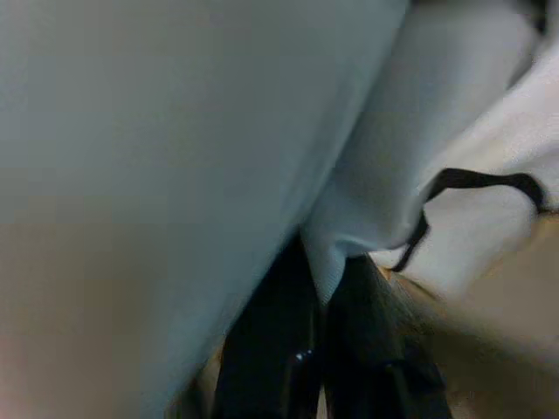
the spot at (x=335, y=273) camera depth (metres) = 0.06
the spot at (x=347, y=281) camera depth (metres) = 0.06
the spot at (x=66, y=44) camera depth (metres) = 0.06
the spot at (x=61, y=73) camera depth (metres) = 0.06
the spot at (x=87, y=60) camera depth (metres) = 0.06
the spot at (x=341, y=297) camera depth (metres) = 0.06
